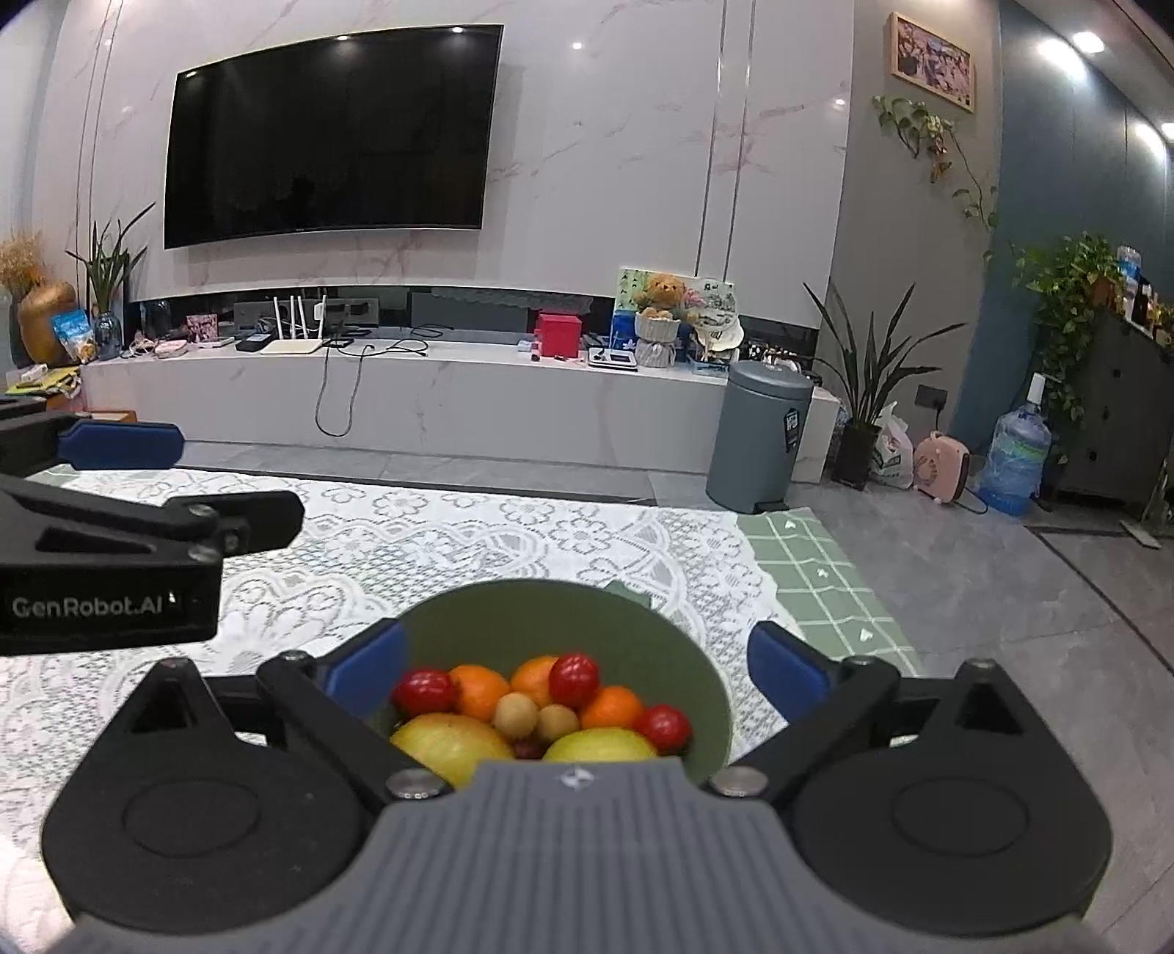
Vertical direction in the photo, the grey bin near (764, 409) to the red tomato near (572, 674): down.
In the frame, the grey bin near (764, 409) relative to the red fruit near (422, 690) is on the right.
Judged by distance to the camera, the yellow-green fruit near (593, 743) versus the grey bin near (764, 409) is closer.
